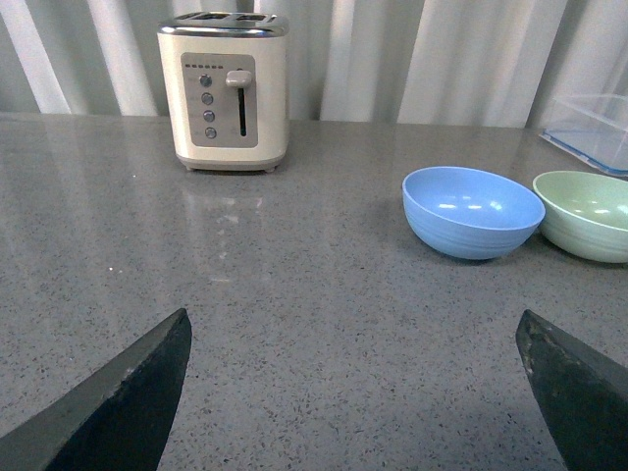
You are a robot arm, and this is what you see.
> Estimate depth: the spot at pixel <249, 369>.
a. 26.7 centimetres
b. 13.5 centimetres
a
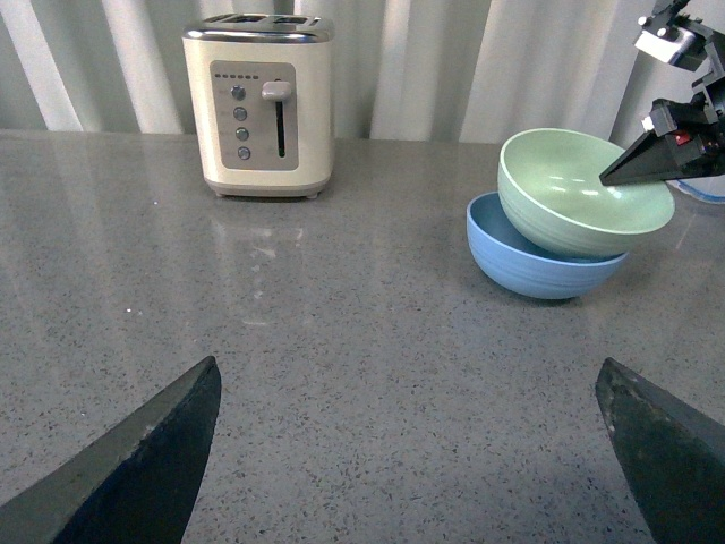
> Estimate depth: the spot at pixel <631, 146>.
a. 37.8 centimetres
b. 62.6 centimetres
a
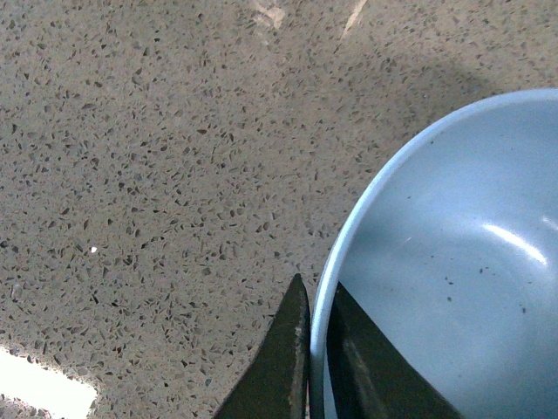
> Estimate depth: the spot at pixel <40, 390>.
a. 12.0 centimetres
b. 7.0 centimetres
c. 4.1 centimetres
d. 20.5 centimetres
a
